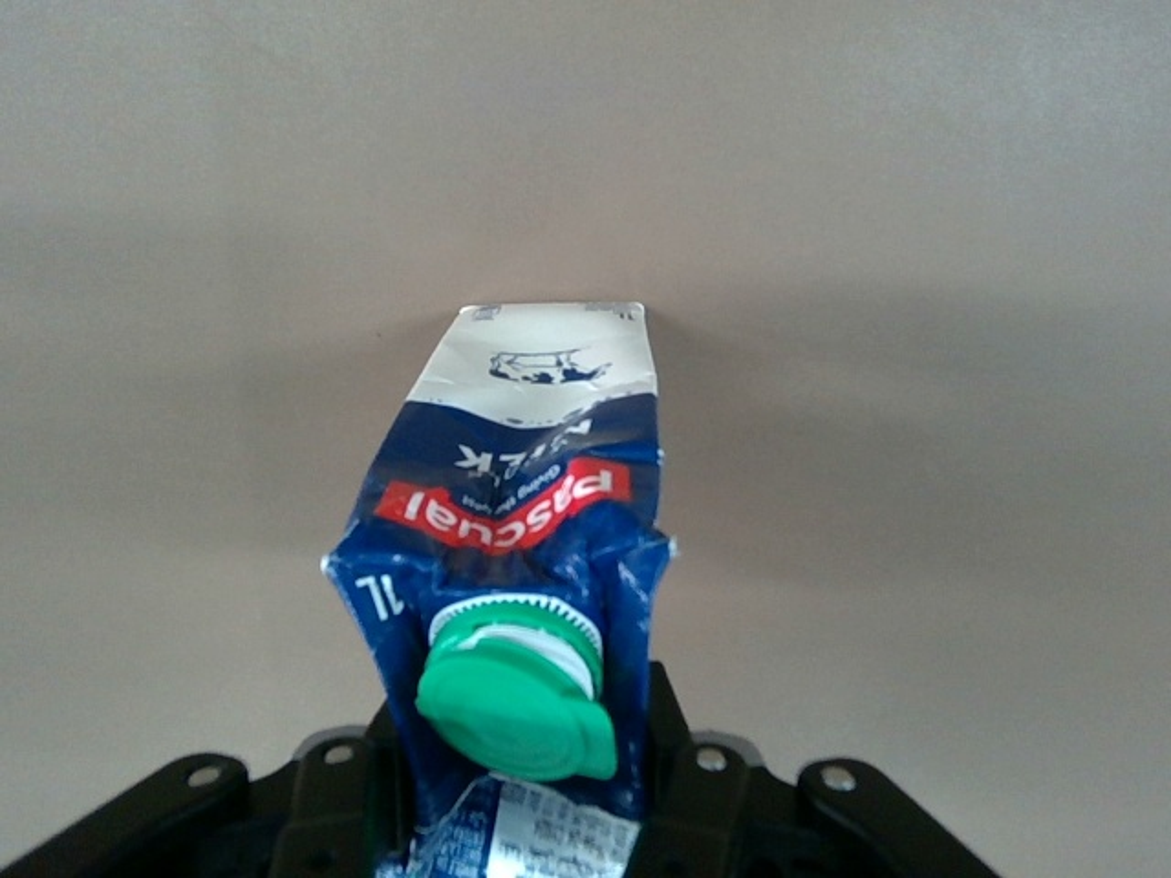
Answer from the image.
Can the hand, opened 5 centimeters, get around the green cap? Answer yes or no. Yes
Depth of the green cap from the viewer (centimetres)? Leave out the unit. 11.0
